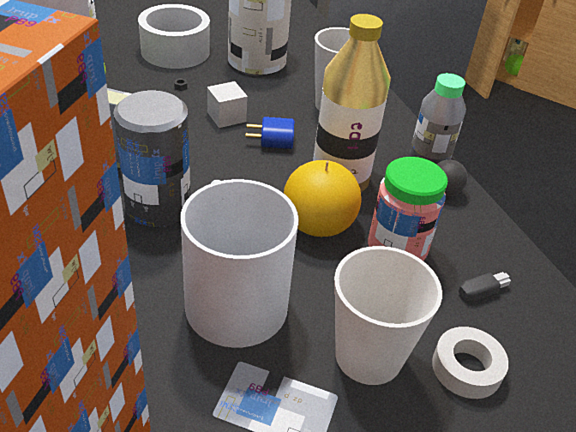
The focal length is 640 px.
**Question:** How far would I have to move to get from the spot at <129, 172> to the plug located at <483, 286> in a straight line?
**Answer:** 0.345 m.

**Question:** What's the camera depth reading for the plug located at <483, 286>?
**Answer:** 0.593 m.

**Question:** What distance separates the bottle located at <354, 101> from the camera?
**Answer:** 0.617 m.

**Question:** Depth ordering question: the jar located at <409, 206> in front of the spot at <225, 290> relative to the camera?
**Answer:** No.

**Question:** Give me the direct distance from the spot at <477, 309> to the bottle located at <354, 101>.
**Answer:** 0.227 m.

